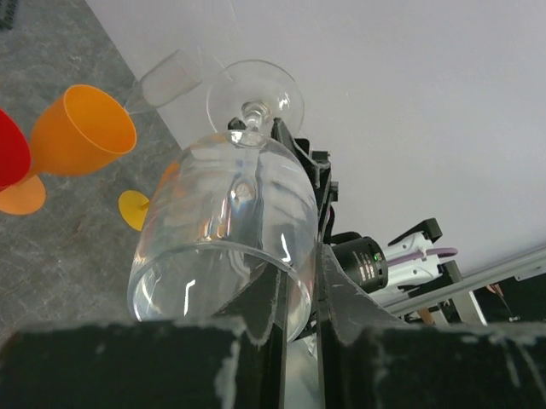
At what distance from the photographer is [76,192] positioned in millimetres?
554

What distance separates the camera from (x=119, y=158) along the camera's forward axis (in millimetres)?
657

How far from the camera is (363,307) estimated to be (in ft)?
0.270

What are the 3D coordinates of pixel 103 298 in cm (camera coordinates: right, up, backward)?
(-22.3, -12.5, -51.4)

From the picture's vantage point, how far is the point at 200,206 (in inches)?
4.99

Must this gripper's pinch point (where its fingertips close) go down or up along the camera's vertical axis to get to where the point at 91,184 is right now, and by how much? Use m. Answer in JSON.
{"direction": "up", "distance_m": 0.049}

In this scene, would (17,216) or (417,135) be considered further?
(417,135)

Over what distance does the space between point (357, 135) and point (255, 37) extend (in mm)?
285

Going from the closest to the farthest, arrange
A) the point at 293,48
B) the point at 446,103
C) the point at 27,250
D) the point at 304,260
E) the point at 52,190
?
1. the point at 304,260
2. the point at 27,250
3. the point at 52,190
4. the point at 446,103
5. the point at 293,48

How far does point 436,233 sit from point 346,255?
19.5 cm

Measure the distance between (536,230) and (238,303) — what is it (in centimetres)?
84.8

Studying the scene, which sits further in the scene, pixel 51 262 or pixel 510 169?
pixel 510 169

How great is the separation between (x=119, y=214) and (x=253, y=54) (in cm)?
41.3

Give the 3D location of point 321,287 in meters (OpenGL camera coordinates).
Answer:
(0.013, -0.022, -0.097)

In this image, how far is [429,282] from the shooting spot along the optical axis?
0.496 m

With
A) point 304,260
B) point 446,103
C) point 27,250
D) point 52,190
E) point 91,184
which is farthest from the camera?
point 446,103

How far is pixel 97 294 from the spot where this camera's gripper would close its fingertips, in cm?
44.6

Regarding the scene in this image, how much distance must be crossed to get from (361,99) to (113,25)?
553mm

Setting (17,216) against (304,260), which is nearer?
(304,260)

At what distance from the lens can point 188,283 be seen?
0.137m

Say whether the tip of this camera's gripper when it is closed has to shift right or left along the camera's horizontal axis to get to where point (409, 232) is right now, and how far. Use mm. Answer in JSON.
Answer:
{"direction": "right", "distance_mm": 168}

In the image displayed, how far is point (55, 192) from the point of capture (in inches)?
20.74

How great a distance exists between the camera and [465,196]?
73.7 cm

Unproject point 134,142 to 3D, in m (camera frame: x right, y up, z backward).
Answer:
(-0.157, 0.071, -0.441)

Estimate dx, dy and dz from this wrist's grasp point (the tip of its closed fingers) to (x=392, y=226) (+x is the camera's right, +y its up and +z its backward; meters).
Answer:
(0.255, -0.030, -0.654)

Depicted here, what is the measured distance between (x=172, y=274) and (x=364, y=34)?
0.692 metres

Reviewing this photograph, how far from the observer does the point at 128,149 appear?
43.6 centimetres
